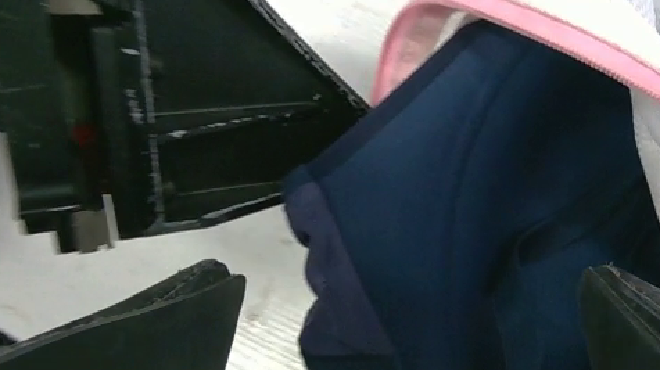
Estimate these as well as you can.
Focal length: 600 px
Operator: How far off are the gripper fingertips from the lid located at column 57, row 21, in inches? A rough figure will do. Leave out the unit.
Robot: 4
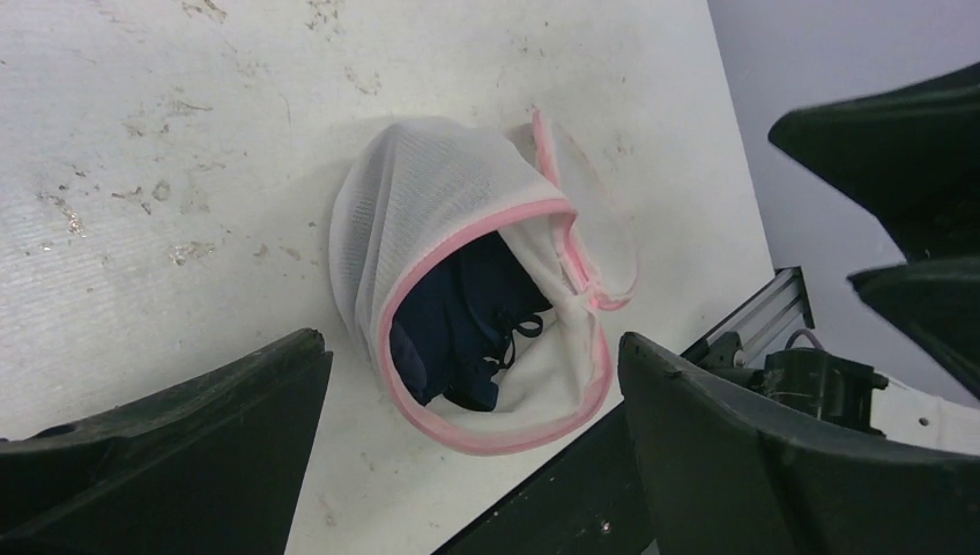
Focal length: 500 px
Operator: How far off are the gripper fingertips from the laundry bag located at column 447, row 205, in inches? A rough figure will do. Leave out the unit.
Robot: 3
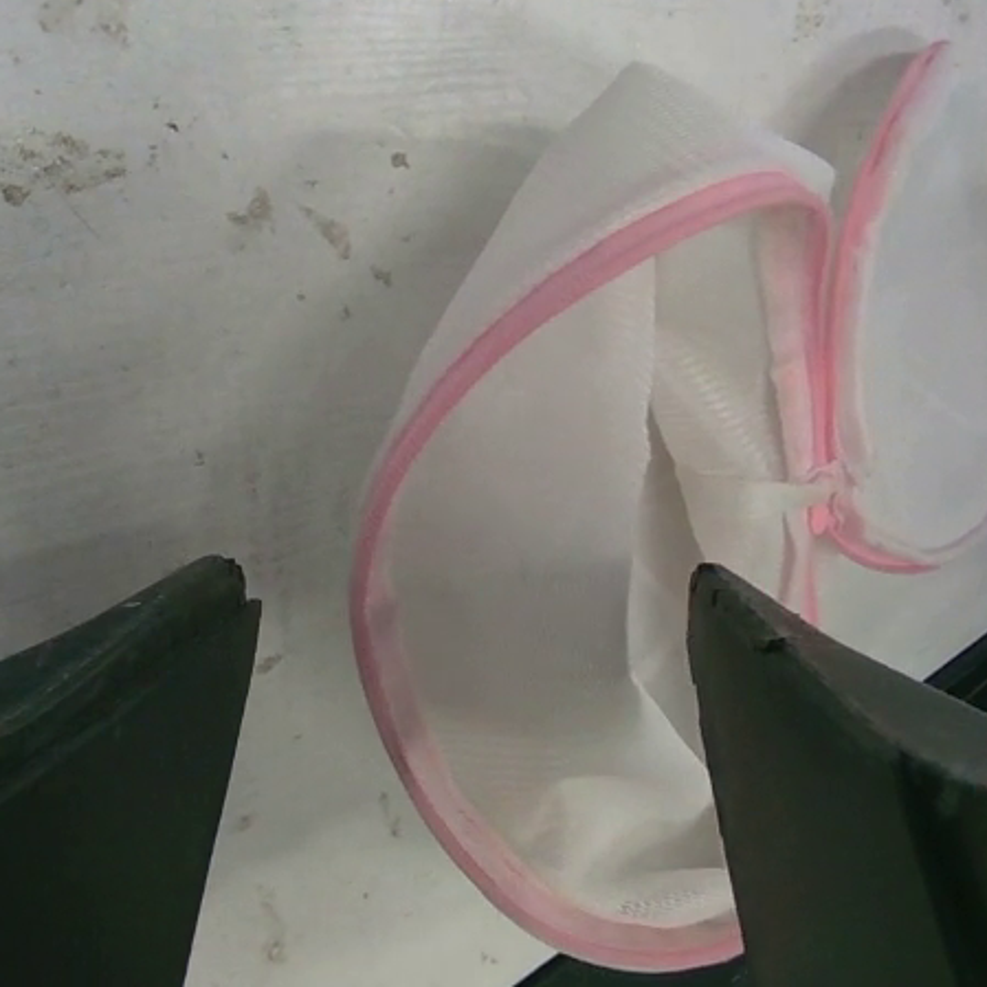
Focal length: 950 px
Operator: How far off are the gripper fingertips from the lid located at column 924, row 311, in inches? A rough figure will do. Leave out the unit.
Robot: 9
